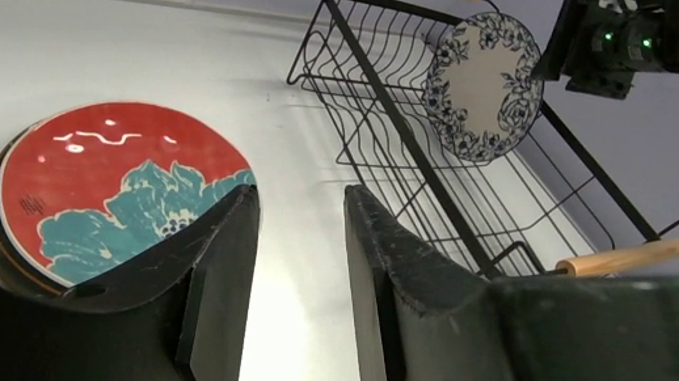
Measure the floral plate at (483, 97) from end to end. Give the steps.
True span ≈ 21.6 cm
Opposite edges: (483, 13), (483, 161)
Span in the image = 161 - 13 = 148 px
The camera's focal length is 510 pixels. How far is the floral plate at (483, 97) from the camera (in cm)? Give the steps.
Distance from the camera = focal length × true span / span in the image = 510 × 21.6 / 148 = 74.4 cm
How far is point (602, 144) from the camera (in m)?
0.83
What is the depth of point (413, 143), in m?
0.54
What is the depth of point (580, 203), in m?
0.86
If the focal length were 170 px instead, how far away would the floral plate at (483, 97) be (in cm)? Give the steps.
Distance from the camera = focal length × true span / span in the image = 170 × 21.6 / 148 = 24.8 cm
